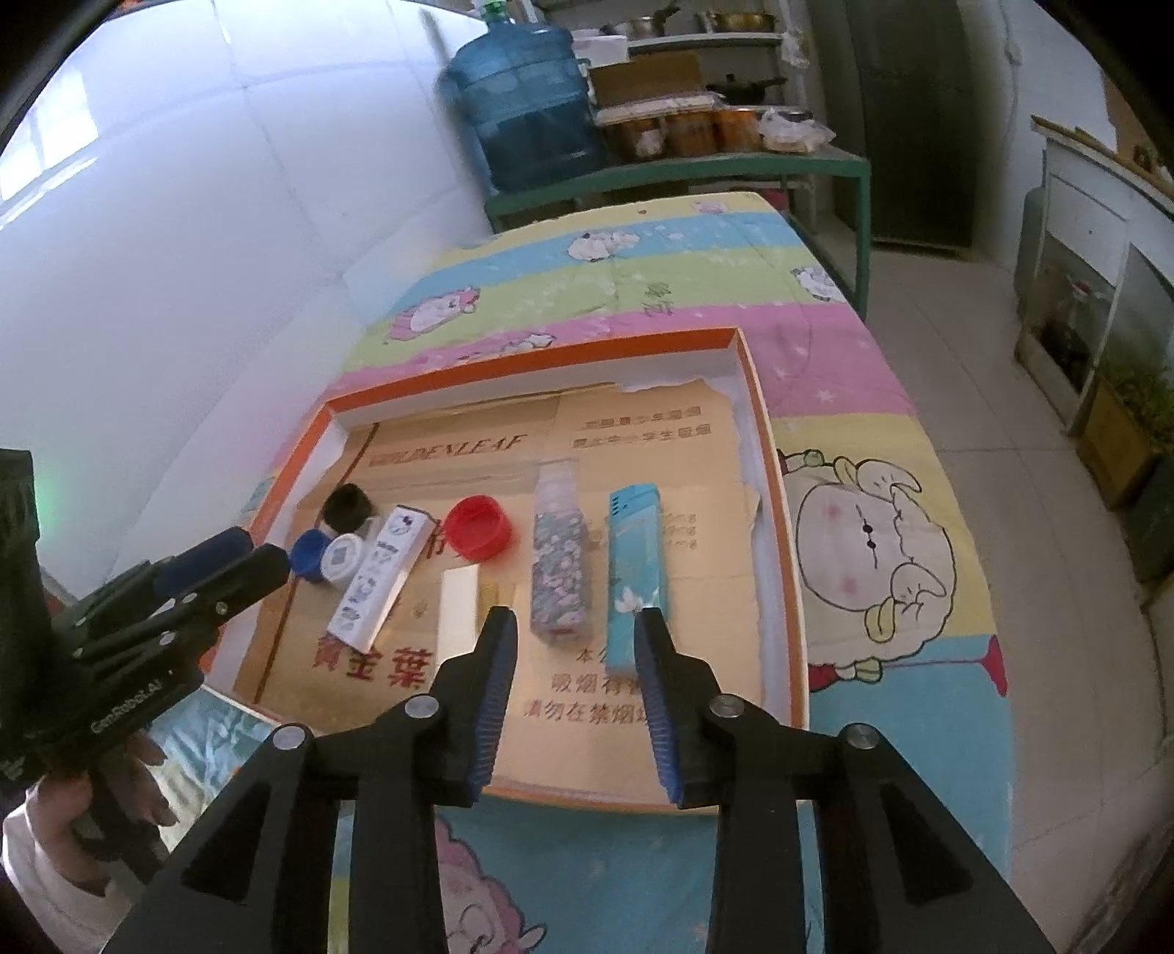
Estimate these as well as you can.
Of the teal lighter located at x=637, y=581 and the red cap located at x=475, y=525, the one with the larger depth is the red cap.
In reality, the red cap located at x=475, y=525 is 1.2 in wide.
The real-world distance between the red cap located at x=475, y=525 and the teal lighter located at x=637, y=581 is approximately 3.4 in.
